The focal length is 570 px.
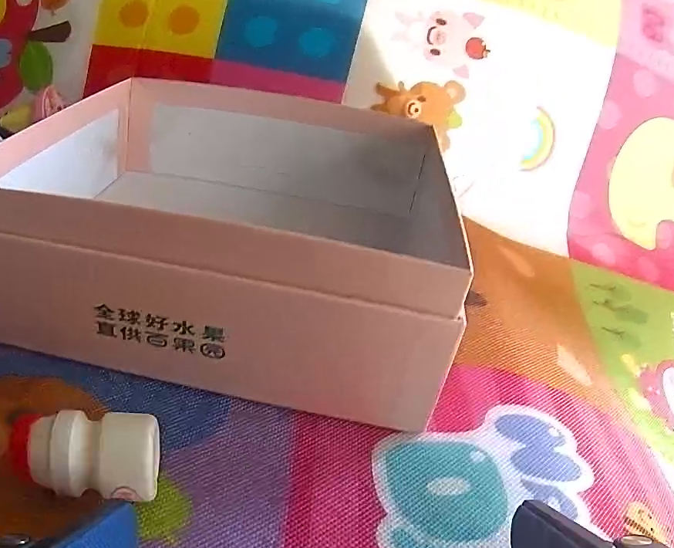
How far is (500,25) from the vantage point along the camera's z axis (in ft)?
1.345

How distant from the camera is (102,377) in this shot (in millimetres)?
203

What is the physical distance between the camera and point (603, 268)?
43.9cm

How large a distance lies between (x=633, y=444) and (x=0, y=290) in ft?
0.970

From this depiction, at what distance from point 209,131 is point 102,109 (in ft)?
0.240

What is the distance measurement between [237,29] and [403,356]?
318 mm

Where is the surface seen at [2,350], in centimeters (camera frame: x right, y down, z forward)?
(-13.6, 2.6, 20.4)

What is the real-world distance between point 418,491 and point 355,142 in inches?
9.17

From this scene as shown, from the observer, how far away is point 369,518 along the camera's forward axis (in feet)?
0.556

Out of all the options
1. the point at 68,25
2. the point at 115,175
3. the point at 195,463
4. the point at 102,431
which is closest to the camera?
the point at 102,431

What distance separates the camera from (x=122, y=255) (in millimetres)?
181

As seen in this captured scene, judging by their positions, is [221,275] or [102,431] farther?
[221,275]

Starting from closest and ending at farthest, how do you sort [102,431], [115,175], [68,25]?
[102,431]
[115,175]
[68,25]

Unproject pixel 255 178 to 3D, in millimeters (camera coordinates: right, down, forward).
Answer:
(-52, -63, 369)

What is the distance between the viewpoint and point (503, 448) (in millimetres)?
205

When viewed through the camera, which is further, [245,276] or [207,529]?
[245,276]

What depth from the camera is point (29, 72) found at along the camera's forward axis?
1.310 feet

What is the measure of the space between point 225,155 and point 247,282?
20.5cm

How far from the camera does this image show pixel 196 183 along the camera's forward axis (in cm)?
37.0

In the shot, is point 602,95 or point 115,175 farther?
point 602,95

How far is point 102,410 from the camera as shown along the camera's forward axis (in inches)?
7.44

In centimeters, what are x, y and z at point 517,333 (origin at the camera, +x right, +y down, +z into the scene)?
(9.3, 2.9, 28.5)

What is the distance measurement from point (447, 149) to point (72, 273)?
0.324m
